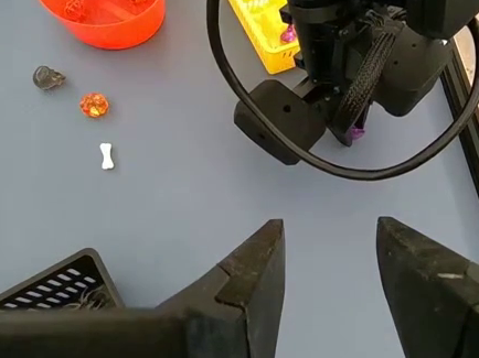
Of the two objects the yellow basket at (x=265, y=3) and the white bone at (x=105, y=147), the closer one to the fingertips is the white bone.
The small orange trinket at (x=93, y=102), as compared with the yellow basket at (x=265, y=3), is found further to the left in the image.
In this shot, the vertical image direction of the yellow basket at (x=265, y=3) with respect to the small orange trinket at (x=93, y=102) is up.
